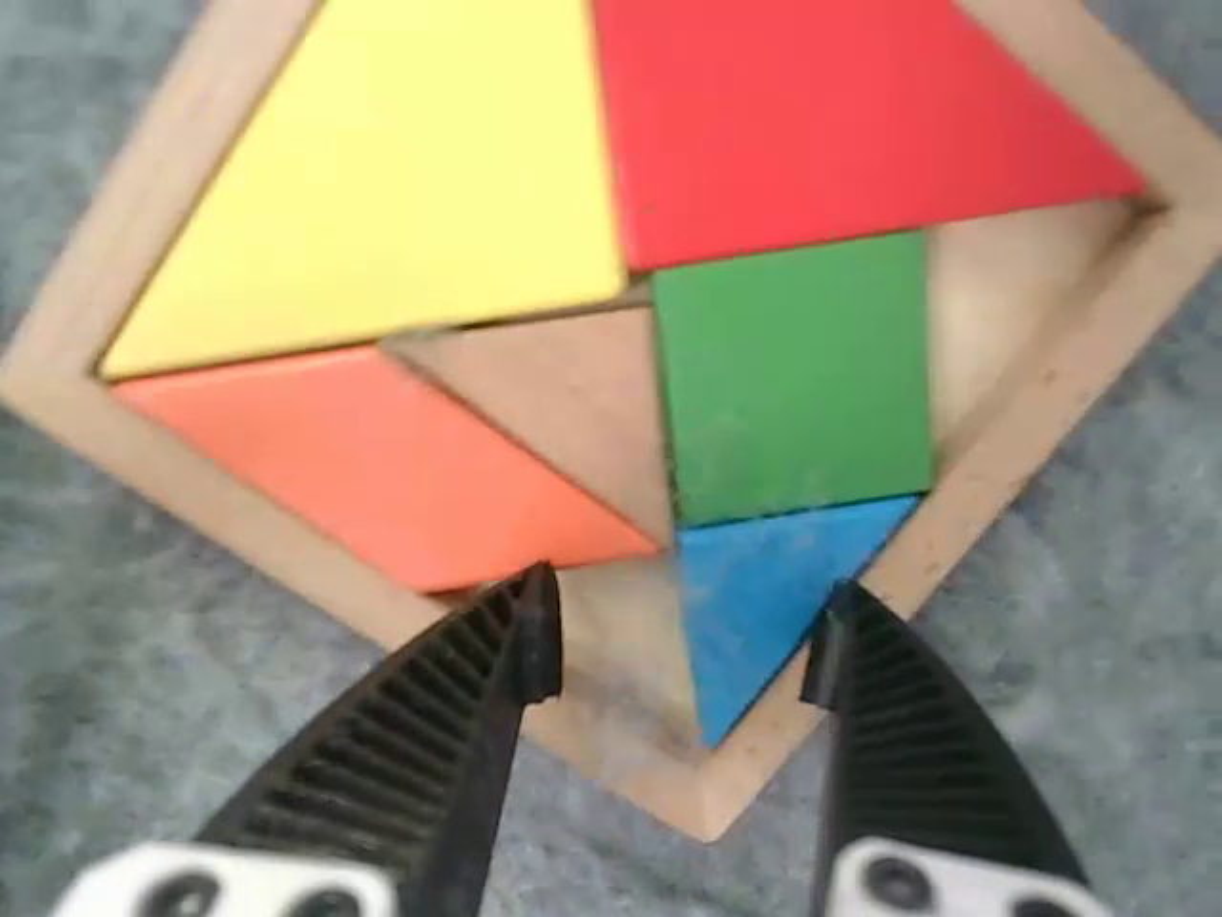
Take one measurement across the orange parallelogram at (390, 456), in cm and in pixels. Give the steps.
Physical size: about 2.8 cm
Edges: (336, 539), (436, 388)
Apparent size = sqrt((436 - 336)^2 + (539 - 388)^2) = 181 px
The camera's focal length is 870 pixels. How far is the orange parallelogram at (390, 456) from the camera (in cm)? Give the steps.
Depth = focal length * physical size / apparent size = 870 * 2.8 / 181 = 13.5 cm
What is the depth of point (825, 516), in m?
0.130
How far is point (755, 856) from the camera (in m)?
0.142
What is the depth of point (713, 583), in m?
0.133
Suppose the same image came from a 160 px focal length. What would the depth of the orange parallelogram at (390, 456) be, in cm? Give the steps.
Depth = focal length * physical size / apparent size = 160 * 2.8 / 181 = 2.5 cm
